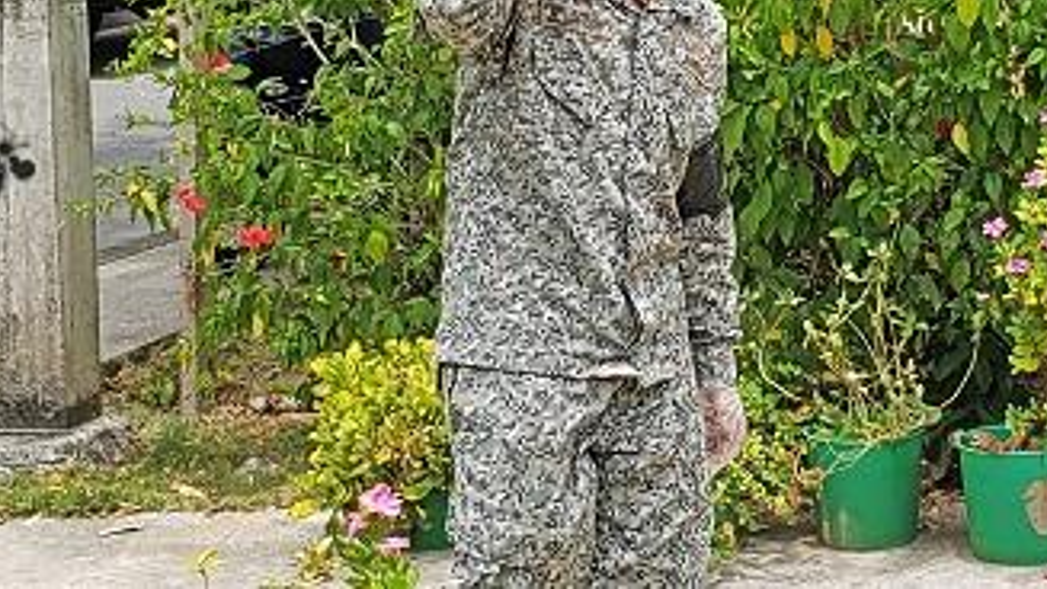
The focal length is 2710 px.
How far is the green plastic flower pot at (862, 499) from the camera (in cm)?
585.5
